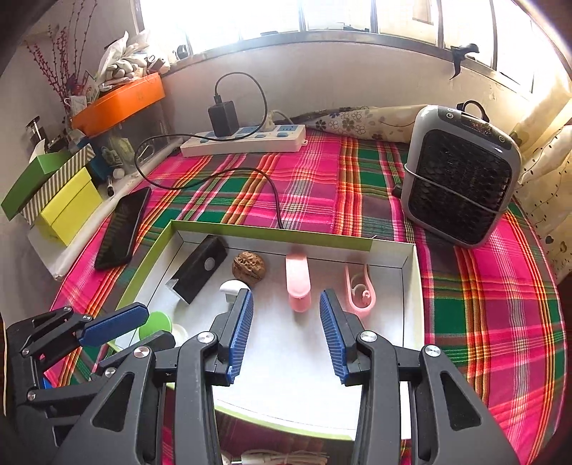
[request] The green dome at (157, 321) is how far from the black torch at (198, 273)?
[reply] 0.059 m.
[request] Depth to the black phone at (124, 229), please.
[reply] 0.262 m.
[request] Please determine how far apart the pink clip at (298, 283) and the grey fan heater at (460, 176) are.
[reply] 0.173 m.
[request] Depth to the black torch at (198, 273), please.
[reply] 0.186 m.
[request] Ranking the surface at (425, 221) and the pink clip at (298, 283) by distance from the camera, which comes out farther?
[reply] The surface at (425, 221).
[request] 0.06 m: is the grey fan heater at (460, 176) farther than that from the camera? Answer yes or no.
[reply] Yes.
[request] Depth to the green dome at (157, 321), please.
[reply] 0.143 m.
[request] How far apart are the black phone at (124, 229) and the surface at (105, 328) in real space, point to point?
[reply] 0.212 m.
